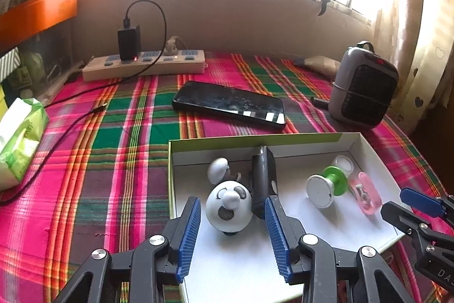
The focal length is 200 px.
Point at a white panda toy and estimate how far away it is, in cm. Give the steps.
Position in the image: (229, 202)
Edge pixels: (209, 194), (250, 220)
Apparent size = √((250 − 209)² + (220 − 194)²) = 49 px
True size ≈ 4.0 cm
Depth = focal length × true size ÷ apparent size = 200 × 4.0 ÷ 49 = 16.3 cm
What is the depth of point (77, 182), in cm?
16.4
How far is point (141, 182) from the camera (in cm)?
18.0
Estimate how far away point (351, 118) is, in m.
0.29
